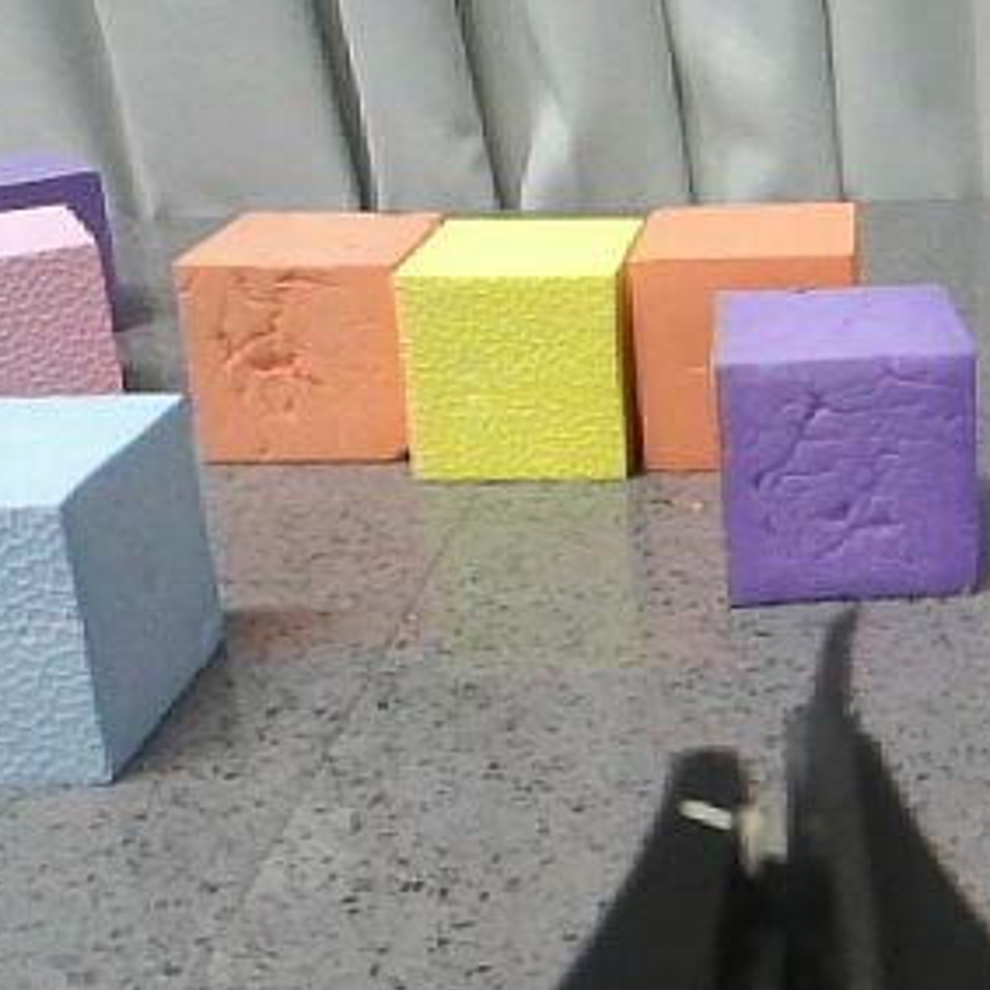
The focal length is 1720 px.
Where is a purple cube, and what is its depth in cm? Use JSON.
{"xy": [848, 442], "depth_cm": 38.2}
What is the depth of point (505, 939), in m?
0.285
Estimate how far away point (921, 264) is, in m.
0.674
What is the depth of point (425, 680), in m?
0.370
